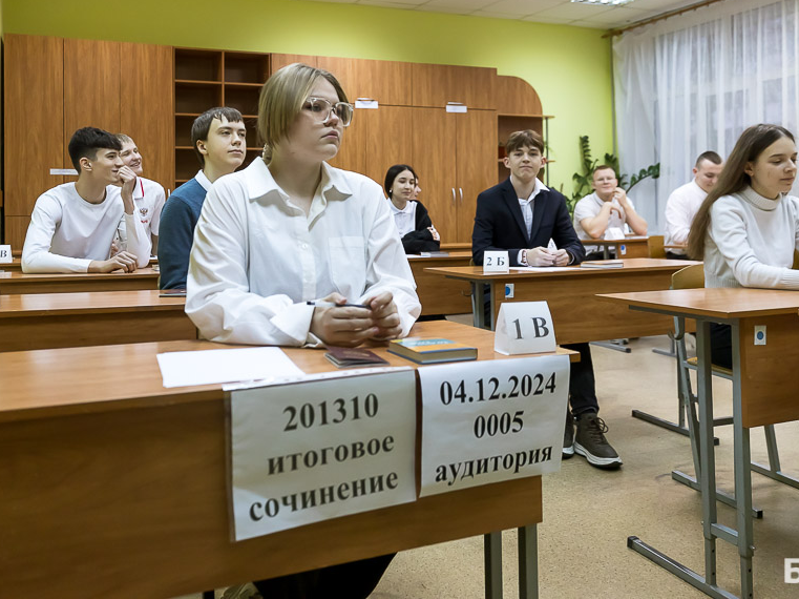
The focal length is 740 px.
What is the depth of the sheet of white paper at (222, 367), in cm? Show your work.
Edge pixels: (160, 374), (296, 365)
True span ≈ 24.6 cm
Apparent span = sqrt((296 - 160)^2 + (374 - 365)^2) = 136 px
Depth = focal length * true span / apparent span = 740 * 24.6 / 136 = 133.9 cm
